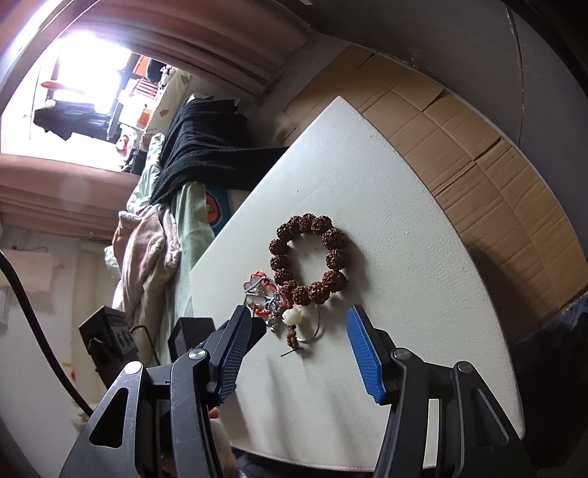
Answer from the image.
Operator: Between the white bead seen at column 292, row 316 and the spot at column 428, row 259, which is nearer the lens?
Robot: the spot at column 428, row 259
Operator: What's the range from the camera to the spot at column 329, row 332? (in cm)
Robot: about 19.0 centimetres
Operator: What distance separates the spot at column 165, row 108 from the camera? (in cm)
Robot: about 117.1 centimetres
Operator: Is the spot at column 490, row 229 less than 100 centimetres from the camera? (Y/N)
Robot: Y
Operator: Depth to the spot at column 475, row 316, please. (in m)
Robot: about 0.105 metres
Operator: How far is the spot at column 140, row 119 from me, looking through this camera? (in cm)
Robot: about 134.7 centimetres
